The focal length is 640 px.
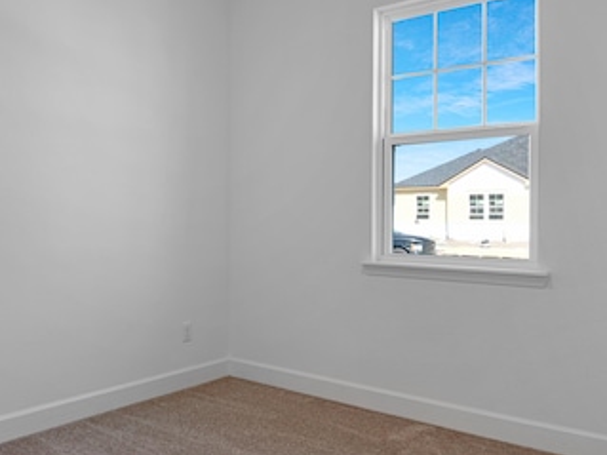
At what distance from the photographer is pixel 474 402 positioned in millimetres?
3634

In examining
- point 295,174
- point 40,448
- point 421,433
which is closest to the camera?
point 40,448

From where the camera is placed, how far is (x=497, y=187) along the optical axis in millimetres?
3668

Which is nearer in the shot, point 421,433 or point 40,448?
point 40,448

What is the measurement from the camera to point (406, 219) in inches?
157

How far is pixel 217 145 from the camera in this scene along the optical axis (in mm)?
4538

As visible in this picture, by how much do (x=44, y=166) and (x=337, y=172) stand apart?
1.79 meters

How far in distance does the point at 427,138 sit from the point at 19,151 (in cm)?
227

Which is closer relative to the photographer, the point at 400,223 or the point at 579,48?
the point at 579,48

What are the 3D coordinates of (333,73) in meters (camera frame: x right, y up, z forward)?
(0.17, 0.96, 4.13)

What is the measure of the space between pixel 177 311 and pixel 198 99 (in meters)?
1.45

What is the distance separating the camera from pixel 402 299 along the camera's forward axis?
387 centimetres

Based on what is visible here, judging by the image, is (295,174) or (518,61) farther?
(295,174)

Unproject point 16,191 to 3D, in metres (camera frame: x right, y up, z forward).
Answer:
(-1.49, 0.19, 3.14)

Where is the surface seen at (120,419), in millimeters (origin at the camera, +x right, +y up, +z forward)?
(-1036, -1093, 3488)

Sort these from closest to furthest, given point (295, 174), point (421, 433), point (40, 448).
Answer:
point (40, 448)
point (421, 433)
point (295, 174)

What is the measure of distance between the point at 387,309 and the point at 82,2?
249 cm

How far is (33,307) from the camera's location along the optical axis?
3.23 metres

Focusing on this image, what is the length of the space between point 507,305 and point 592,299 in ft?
1.29

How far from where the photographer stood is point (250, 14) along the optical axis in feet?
14.8

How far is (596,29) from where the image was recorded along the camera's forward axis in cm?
334

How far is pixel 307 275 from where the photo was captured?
423 centimetres

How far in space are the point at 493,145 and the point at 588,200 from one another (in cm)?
57
